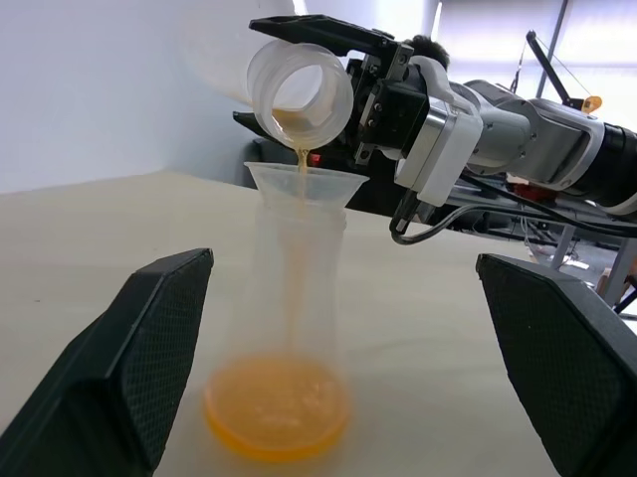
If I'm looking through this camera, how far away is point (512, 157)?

0.271 m

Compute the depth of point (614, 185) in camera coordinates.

0.283 m

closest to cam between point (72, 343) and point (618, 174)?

Point (72, 343)

